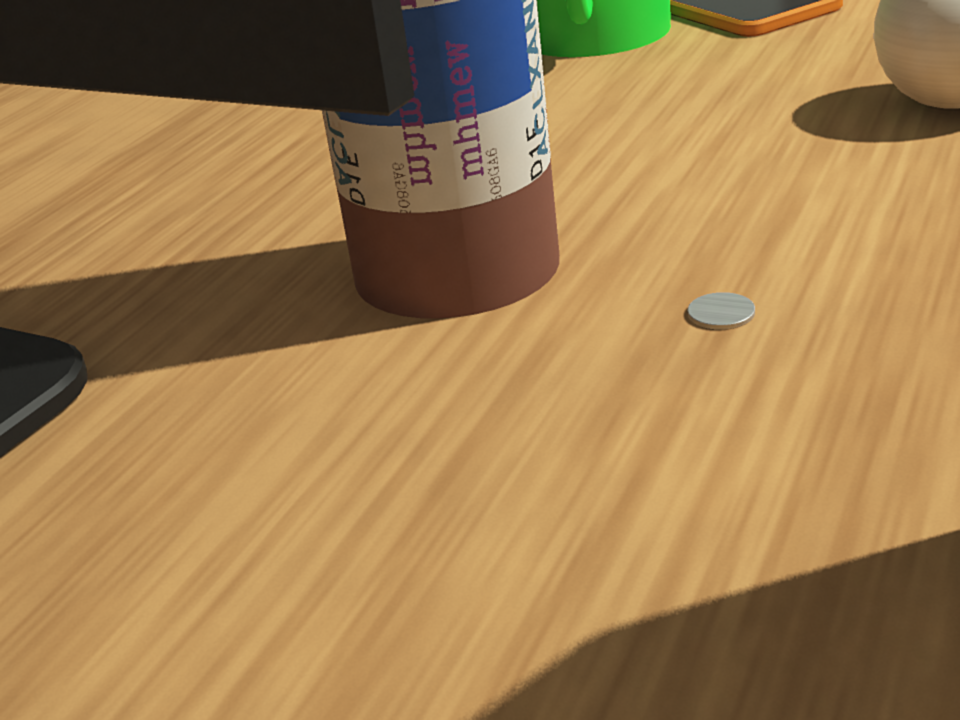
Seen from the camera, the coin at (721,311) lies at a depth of 41.4cm.
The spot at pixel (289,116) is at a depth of 63.2cm.
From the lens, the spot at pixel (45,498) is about 37.1cm away.
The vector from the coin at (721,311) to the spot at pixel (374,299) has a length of 12.0cm.
